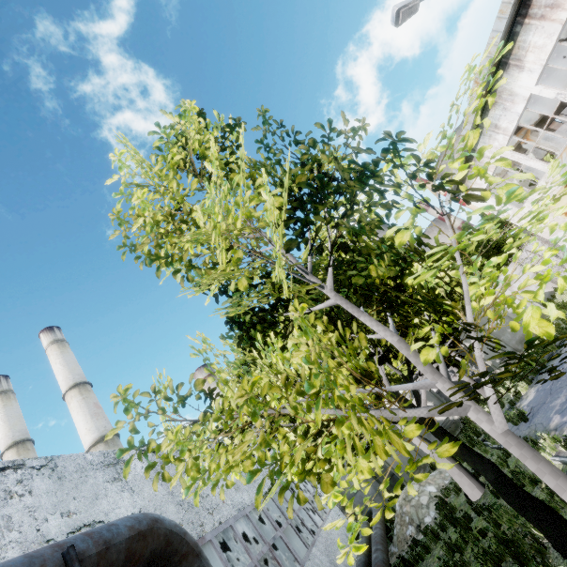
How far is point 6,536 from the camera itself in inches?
184

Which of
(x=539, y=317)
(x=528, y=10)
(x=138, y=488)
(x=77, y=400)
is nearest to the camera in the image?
(x=539, y=317)

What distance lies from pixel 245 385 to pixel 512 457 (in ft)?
41.0

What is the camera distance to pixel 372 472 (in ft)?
9.97

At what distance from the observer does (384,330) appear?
388 cm

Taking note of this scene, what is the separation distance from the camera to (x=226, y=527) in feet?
29.4

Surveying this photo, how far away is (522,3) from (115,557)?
71.0ft

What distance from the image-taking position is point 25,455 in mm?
26974

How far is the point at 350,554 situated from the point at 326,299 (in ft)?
10.3

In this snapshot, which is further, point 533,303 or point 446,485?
point 533,303

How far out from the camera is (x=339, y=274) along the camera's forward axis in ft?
18.5

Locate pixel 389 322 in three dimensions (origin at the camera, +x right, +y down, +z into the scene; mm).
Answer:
(1516, 549, 4318)

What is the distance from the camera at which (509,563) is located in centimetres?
692

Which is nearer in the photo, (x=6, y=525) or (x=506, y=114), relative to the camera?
(x=6, y=525)

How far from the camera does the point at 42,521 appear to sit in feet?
17.1

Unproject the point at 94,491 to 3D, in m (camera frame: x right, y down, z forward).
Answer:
(-4.00, 4.38, 6.44)

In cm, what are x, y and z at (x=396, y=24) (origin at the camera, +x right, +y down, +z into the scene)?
(333, -763, 869)

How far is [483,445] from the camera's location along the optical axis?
1267cm

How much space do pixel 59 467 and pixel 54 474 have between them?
217 mm

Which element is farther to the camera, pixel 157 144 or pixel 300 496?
pixel 157 144

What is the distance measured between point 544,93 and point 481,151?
59.9ft

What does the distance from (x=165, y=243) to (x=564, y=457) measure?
36.3 feet

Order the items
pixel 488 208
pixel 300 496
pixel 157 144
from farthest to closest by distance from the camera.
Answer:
pixel 157 144 → pixel 300 496 → pixel 488 208
